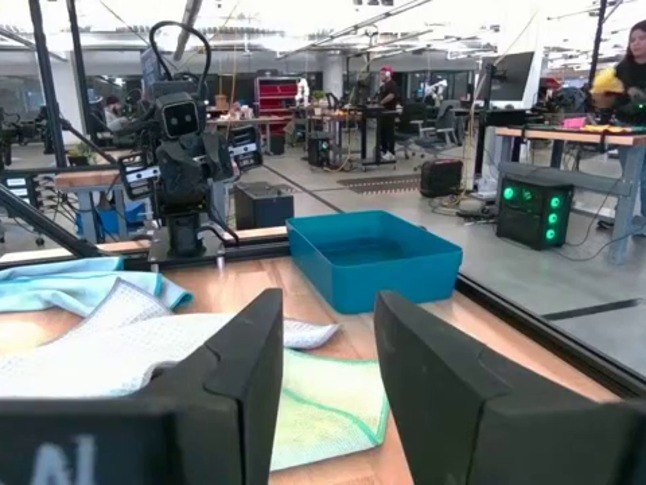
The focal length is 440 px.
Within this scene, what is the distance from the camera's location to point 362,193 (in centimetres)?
477.5

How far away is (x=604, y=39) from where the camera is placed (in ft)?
13.03

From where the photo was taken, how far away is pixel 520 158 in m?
4.06

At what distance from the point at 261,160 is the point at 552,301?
7.740 ft

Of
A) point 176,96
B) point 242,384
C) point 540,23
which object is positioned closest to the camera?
point 242,384

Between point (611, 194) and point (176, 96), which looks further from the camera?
point (611, 194)

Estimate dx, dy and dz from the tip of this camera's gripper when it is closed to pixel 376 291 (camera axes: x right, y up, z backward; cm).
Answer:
(6.2, -4.3, -44.8)

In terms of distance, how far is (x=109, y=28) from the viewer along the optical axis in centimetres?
429.3

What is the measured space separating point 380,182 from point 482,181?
1160mm

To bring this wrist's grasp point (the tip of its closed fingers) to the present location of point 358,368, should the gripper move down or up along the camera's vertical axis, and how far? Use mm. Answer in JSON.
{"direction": "down", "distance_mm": 107}

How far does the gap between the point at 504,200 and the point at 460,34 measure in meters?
2.60

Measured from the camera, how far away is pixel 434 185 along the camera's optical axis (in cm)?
466.9

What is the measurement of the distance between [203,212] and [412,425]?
67.9 cm

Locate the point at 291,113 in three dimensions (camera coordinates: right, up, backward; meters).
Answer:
(-0.383, 1.519, -5.200)

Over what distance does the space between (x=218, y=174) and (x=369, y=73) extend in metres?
5.09

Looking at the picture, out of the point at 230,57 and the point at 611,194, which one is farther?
the point at 230,57

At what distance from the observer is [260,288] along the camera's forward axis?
0.64 meters

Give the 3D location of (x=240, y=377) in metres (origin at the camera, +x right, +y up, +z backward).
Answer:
(-0.012, -0.020, -0.065)

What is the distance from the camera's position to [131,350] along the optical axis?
1.479ft

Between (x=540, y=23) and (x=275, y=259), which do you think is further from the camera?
(x=540, y=23)

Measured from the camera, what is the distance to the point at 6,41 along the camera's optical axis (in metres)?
3.83

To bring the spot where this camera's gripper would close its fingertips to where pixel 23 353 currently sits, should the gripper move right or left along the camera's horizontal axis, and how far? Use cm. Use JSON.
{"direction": "left", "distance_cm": 31.9}

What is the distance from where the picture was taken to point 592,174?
10.506ft

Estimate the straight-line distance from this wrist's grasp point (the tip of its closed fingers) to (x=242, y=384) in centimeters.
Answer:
4.8

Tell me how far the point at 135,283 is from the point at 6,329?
6.37 inches

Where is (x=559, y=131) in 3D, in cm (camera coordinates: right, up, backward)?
(169.0, 79.8, -326.7)

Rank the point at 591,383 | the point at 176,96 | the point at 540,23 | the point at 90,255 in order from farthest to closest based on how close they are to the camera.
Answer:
1. the point at 540,23
2. the point at 90,255
3. the point at 176,96
4. the point at 591,383
